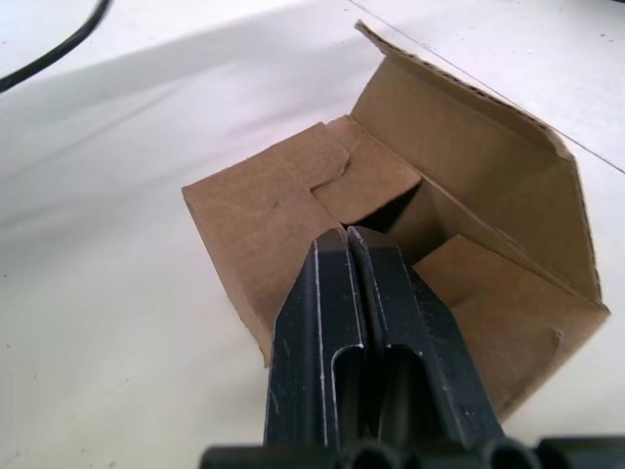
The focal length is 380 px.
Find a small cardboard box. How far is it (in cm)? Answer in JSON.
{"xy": [433, 163], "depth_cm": 11.7}
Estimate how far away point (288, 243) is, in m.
0.109
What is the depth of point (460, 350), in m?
0.060
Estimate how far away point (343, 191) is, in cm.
12.0
